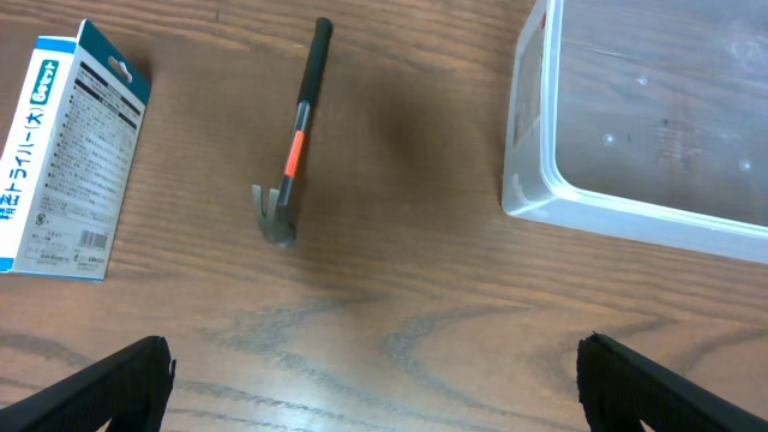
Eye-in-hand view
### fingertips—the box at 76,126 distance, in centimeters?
From the end effector fingertips to the box at 76,126 it is 23.8 cm.

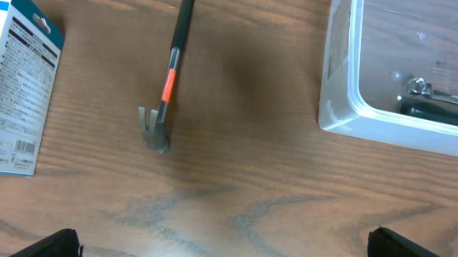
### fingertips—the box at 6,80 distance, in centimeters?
From the end effector fingertips to the box at 6,80 it is 23.3 cm.

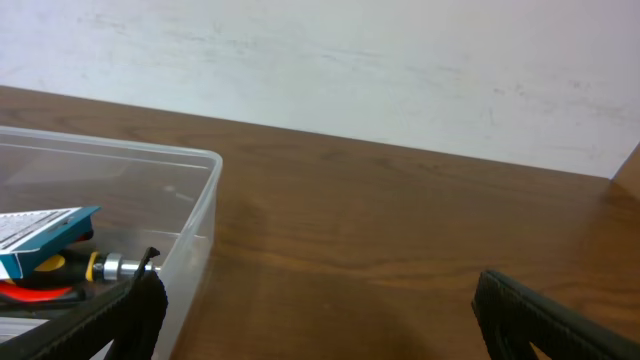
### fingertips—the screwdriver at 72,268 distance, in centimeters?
From the end effector fingertips to the screwdriver at 72,268 it is 25.7 cm.

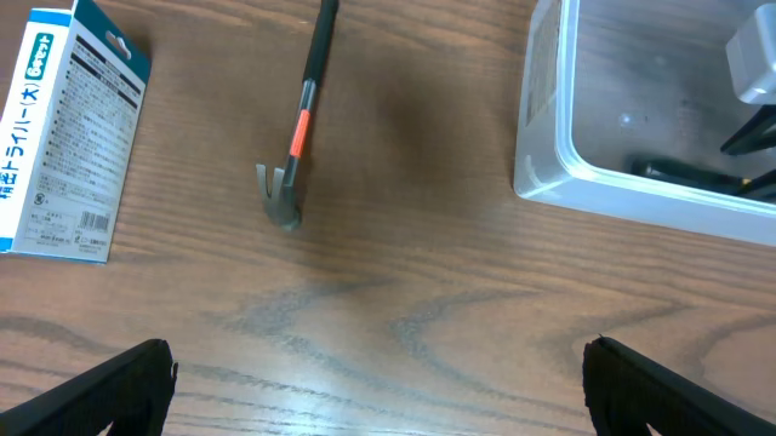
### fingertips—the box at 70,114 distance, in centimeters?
From the end effector fingertips to the box at 70,114 it is 23.4 cm.

